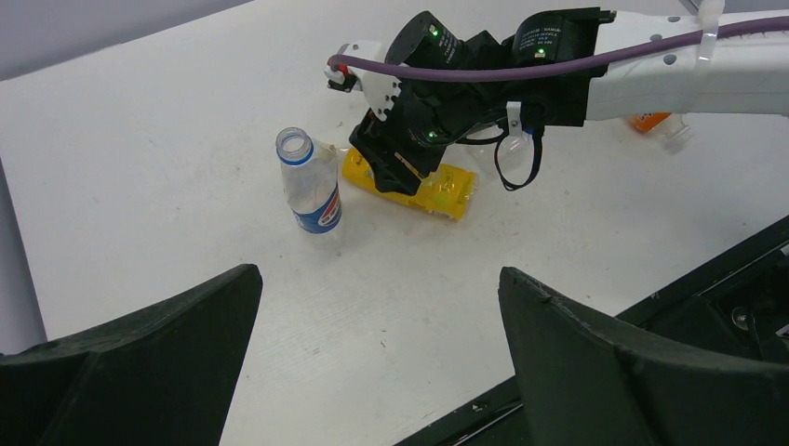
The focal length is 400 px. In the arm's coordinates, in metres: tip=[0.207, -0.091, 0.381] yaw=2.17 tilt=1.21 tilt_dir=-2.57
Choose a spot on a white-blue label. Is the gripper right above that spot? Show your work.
White-blue label: at (319, 222)
Spot straight below the gripper: (369, 337)
Offset right in the picture: about -0.059 m
Offset up in the picture: about 0.114 m
Picture right, in the arm's axes = (cos(yaw), sin(yaw)) = (cos(2.17), sin(2.17)) = (-0.564, 0.826)
Picture up, in the arm's axes = (-sin(yaw), cos(yaw)) = (-0.826, -0.564)
Move = offset right * picture right + offset up * picture up = -0.059 * (-0.564, 0.826) + 0.114 * (-0.826, -0.564) = (-0.061, -0.113) m
New position = tip + move = (0.207, -0.091) + (-0.061, -0.113) = (0.146, -0.204) m
Length of the move = sqrt((-0.061)^2 + (-0.113)^2) = 0.128 m
Lined up (within 0.02 m)? 0.128 >= 0.02, so no
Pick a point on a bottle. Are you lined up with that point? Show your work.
Bottle: at (308, 160)
Spot straight below the gripper: (369, 337)
Offset right in the picture: about -0.058 m
Offset up in the picture: about 0.132 m
Picture right, in the arm's axes = (cos(yaw), sin(yaw)) = (cos(2.17), sin(2.17)) = (-0.564, 0.826)
Picture up, in the arm's axes = (-sin(yaw), cos(yaw)) = (-0.826, -0.564)
Move = offset right * picture right + offset up * picture up = -0.058 * (-0.564, 0.826) + 0.132 * (-0.826, -0.564) = (-0.076, -0.122) m
New position = tip + move = (0.207, -0.091) + (-0.076, -0.122) = (0.131, -0.213) m
Length of the move = sqrt((-0.076)^2 + (-0.122)^2) = 0.144 m
Lined up (within 0.02 m)? 0.144 >= 0.02, so no
